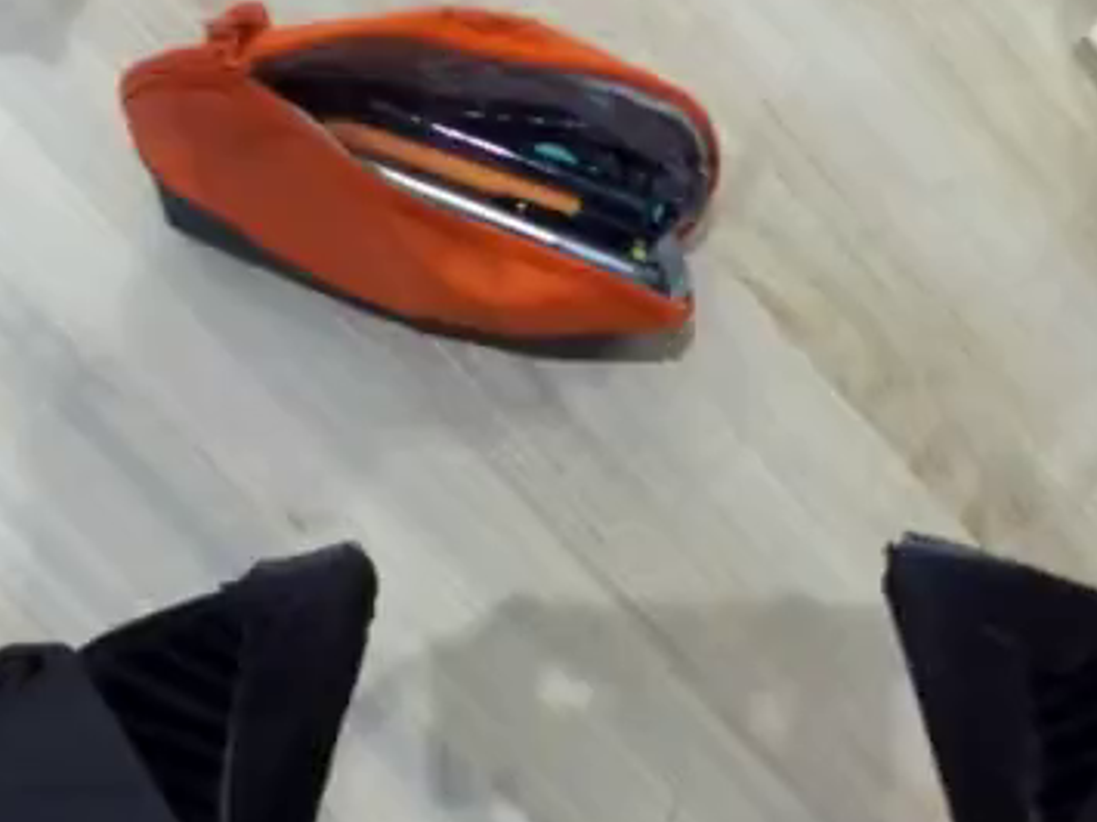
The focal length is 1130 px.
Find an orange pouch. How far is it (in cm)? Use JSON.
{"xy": [332, 165], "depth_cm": 39.7}
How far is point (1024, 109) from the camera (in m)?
0.515
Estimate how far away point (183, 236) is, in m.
0.478
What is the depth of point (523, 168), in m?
0.446
